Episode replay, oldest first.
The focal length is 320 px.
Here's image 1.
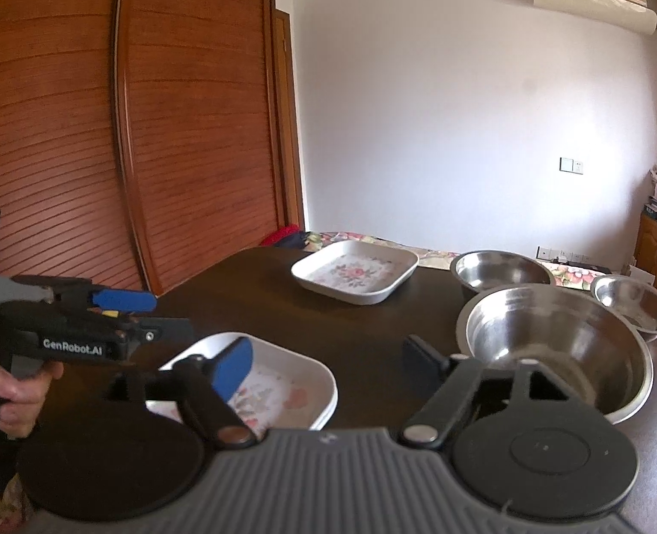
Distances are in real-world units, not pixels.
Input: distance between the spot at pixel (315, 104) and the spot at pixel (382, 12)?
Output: 0.86m
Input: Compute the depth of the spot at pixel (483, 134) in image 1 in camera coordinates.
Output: 1.64m
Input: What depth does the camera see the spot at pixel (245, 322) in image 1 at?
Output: 0.35m
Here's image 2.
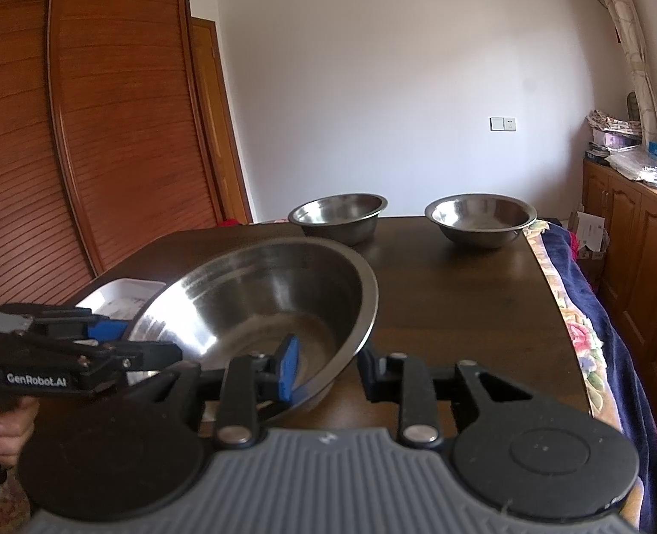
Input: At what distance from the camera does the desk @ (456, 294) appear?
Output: 0.25m
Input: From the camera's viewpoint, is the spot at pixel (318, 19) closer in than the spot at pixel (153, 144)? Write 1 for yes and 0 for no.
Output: 0
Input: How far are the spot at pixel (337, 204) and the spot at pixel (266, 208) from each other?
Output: 2.10m
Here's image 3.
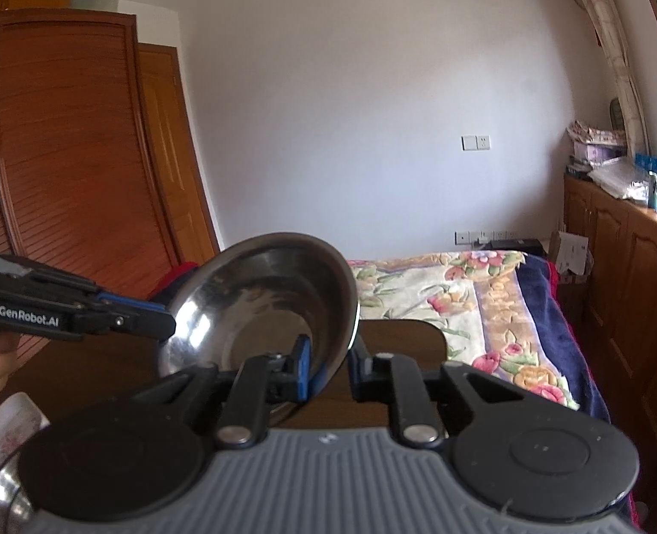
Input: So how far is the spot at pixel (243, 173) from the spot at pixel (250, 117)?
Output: 0.40m
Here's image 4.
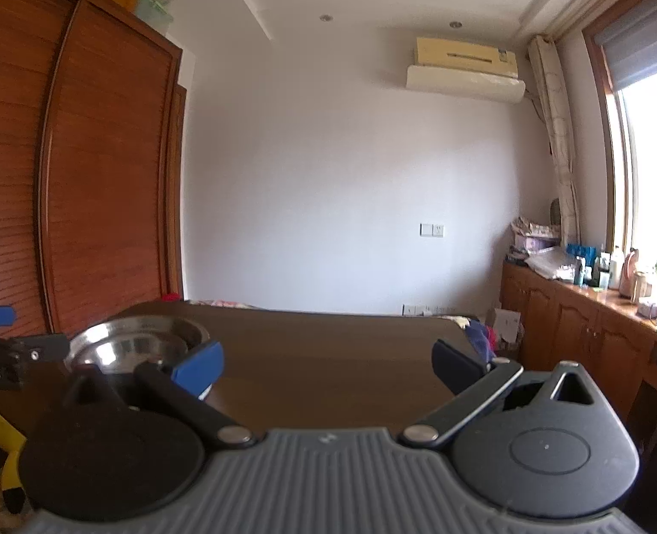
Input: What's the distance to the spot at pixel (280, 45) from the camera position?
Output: 1.94m
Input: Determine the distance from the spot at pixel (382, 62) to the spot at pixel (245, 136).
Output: 1.12m
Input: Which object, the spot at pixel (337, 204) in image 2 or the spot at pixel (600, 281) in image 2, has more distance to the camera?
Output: the spot at pixel (600, 281) in image 2
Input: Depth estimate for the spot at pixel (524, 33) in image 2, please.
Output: 1.18m
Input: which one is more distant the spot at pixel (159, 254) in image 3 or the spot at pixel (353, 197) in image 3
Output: the spot at pixel (353, 197) in image 3
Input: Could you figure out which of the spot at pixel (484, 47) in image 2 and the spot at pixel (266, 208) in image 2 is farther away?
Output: the spot at pixel (266, 208) in image 2
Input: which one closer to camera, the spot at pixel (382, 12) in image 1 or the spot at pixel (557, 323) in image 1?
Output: the spot at pixel (557, 323) in image 1
